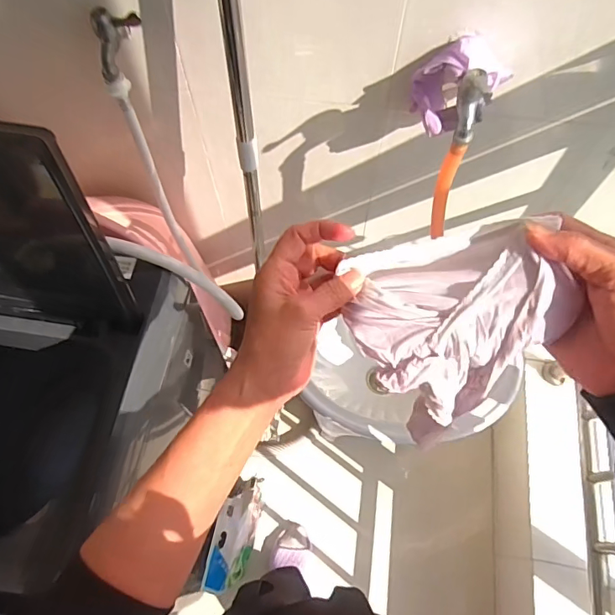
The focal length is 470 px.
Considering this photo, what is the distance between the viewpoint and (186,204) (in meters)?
1.017

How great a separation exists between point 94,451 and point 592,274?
534 mm

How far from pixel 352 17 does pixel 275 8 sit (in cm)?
9.8

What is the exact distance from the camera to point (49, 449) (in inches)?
39.41

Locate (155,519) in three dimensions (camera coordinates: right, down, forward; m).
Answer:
(-0.104, 0.144, 0.315)

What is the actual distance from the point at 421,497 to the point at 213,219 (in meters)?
0.959

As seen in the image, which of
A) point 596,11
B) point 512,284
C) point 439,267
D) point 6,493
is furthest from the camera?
point 6,493

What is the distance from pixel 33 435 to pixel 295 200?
0.831 meters

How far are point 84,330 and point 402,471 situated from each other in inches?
41.42

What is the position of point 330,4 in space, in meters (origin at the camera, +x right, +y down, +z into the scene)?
(0.027, -0.375, 0.574)

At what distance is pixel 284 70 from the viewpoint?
66.3 cm

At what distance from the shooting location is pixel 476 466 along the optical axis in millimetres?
1386

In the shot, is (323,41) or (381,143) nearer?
(323,41)

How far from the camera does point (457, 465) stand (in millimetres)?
1388

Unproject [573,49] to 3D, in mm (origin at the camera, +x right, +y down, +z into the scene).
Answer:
(319, -312, 577)

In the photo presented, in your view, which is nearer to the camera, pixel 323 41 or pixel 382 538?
pixel 323 41

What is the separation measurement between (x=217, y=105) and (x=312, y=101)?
6.27 inches

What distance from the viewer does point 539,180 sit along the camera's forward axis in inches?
31.09

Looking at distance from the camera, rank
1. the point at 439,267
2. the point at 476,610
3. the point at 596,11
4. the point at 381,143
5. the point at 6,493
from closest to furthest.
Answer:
1. the point at 439,267
2. the point at 596,11
3. the point at 381,143
4. the point at 6,493
5. the point at 476,610

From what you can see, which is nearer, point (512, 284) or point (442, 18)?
point (512, 284)

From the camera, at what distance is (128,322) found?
23.03 inches

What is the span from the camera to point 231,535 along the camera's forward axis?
108.4 cm

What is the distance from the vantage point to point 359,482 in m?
1.368
